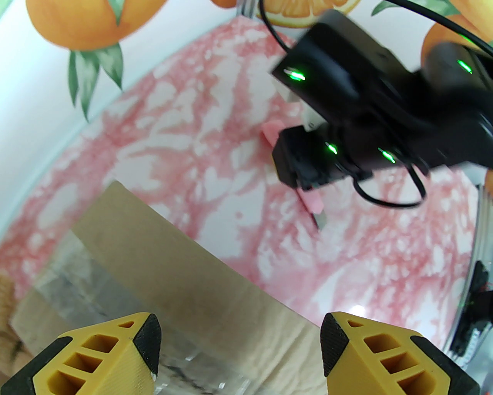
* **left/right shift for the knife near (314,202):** right by 4.5 inches
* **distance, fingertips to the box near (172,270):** 2.0 inches
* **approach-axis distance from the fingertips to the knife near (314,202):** 9.1 inches
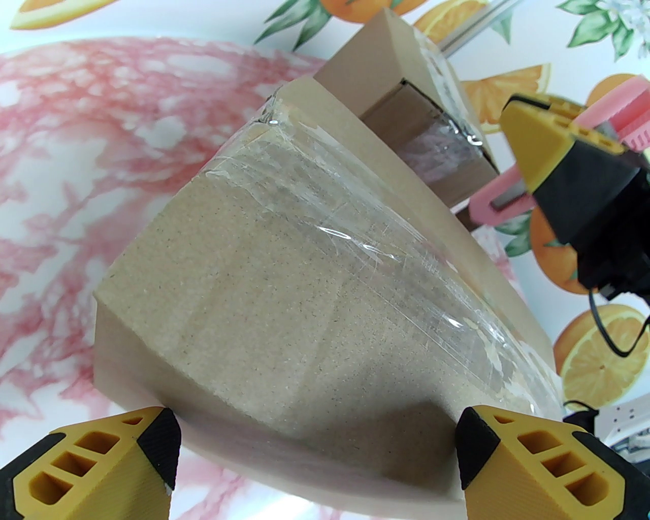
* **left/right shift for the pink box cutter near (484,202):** right by 4.1 inches
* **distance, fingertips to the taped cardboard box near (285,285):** 1.6 inches
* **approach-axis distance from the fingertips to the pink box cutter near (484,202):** 4.1 inches
